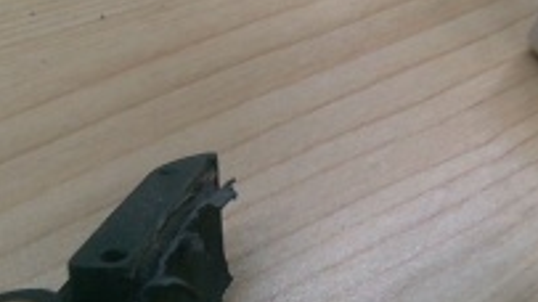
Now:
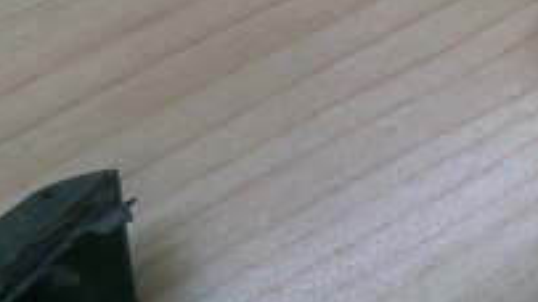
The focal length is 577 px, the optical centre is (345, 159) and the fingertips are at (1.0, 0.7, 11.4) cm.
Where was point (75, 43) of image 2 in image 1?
[91, 70]
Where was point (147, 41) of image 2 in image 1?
[158, 72]
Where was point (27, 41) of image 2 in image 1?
[46, 64]
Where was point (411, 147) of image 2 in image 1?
[391, 182]
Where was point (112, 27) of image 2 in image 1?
[126, 58]
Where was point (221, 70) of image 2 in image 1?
[225, 103]
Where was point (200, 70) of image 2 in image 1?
[206, 101]
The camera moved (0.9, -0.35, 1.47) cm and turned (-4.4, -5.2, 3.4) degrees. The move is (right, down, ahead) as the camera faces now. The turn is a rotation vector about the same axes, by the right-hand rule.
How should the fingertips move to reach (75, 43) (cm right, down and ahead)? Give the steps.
Same point in image 1: (91, 70)
Lens distortion: small
With the camera's turn undone = (91, 70) rotated by (4.4, 5.2, -3.4) degrees = (142, 41)
Parallax in x = 142 − 75 = 67 px
Pixels from centre = 142 − 345 = -203 px
Depth = (focal length × move right − pixels from centre × move ahead) ÷ parallax = (577 × 0.9 − (-203) × 1.47) ÷ 67 = (519.3 − (-298.41)) ÷ 67 = 817.71 ÷ 67 = 12.2 cm
Right of the camera = (x − centre x) × depth ÷ focal length = (75 − 345) × 12.2 ÷ 577 = -5.7 cm
Down from the camera = (y − centre y) × depth ÷ focal length = (43 − 159) × 12.2 ÷ 577 = -2.5 cm
Offset = (right, down, depth) − fingertips = (-5.7, -2.5, 12.2) − (1.0, 0.7, 11.4) = (-6.7, -3.2, 0.8) cm
Would closing now pinch that exact spot? no
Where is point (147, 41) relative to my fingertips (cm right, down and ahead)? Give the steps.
Same point in image 1: (158, 72)
Lens distortion: small
With the camera's turn undone = (158, 72) rotated by (4.4, 5.2, -3.4) degrees = (206, 39)
Parallax in x = 206 − 147 = 59 px
Pixels from centre = 206 − 345 = -139 px
Depth = (focal length × move right − pixels from centre × move ahead) ÷ parallax = (577 × 0.9 − (-139) × 1.47) ÷ 59 = (519.3 − (-204.33)) ÷ 59 = 723.63 ÷ 59 = 12.3 cm
Right of the camera = (x − centre x) × depth ÷ focal length = (147 − 345) × 12.3 ÷ 577 = -4.2 cm
Down from the camera = (y − centre y) × depth ÷ focal length = (41 − 159) × 12.3 ÷ 577 = -2.5 cm
Offset = (right, down, depth) − fingertips = (-4.2, -2.5, 12.3) − (1.0, 0.7, 11.4) = (-5.2, -3.2, 0.9) cm
Would closing now pinch that exact spot? no
